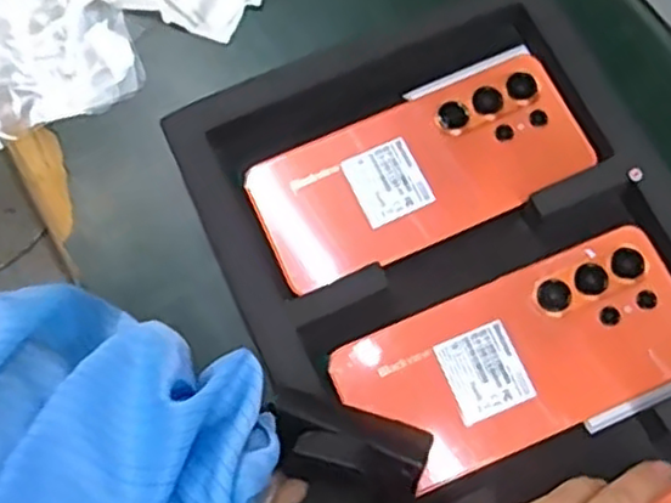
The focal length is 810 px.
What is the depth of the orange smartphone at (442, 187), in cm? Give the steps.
Opposite edges: (267, 241), (567, 106)
Real size parallel to the image plane ≈ 16.8 cm
Apparent size = √((567 − 267)² + (241 − 106)²) = 329 px
Depth = focal length × real size ÷ apparent size = 810 × 16.8 ÷ 329 = 41.4 cm
